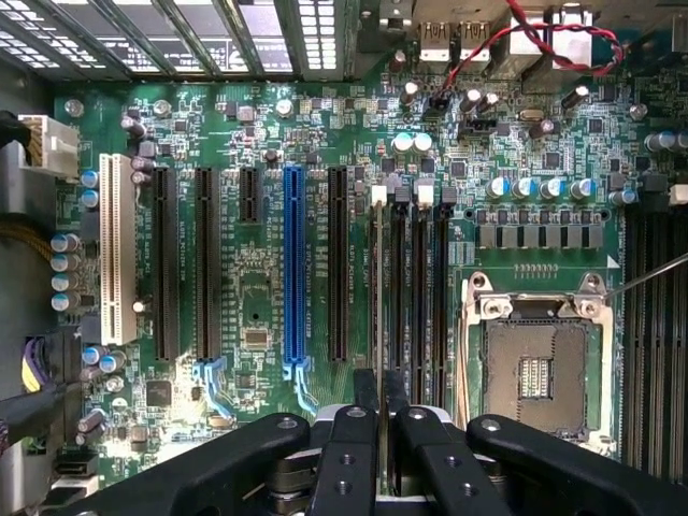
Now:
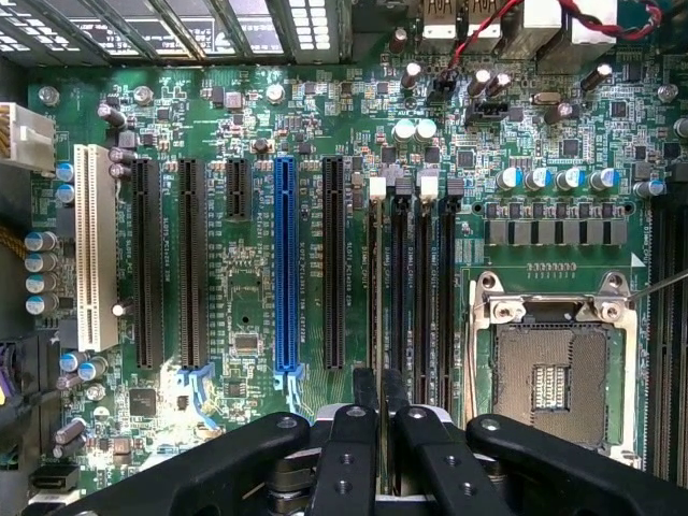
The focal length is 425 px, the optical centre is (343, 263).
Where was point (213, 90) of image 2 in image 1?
[227, 105]
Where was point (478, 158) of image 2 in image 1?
[470, 169]
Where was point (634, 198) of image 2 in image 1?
[610, 206]
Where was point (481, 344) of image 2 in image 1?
[472, 338]
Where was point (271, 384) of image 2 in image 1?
[279, 375]
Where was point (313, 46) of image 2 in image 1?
[320, 66]
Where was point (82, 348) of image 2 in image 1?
[105, 342]
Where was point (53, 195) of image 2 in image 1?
[76, 199]
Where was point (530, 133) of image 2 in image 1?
[516, 147]
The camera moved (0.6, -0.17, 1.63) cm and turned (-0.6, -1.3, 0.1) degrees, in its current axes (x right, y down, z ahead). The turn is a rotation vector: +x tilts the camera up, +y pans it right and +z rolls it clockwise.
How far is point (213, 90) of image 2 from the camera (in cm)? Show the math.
In image 1: (227, 105)
Lens distortion: small
Corrected for the turn = (227, 105) rotated by (0.6, 1.3, -0.1) degrees = (237, 101)
Disparity in x = 237 - 213 = 24 px
Pixels from centre = 237 - 343 = -106 px
Depth = (focal length × move right - pixels from centre × move ahead) / disparity = (425 × 0.6 - (-106) × 1.63) / 24 = (255 - (-172.78)) / 24 = 427.78 / 24 = 17.8 cm
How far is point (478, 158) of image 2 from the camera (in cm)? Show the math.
In image 1: (470, 169)
Lens distortion: small
Corrected for the turn = (470, 169) rotated by (0.6, 1.3, -0.1) degrees = (481, 163)
Disparity in y = 163 - 158 = 5 px, too small to triangulate
Depth by eye ≈ 18.3 cm
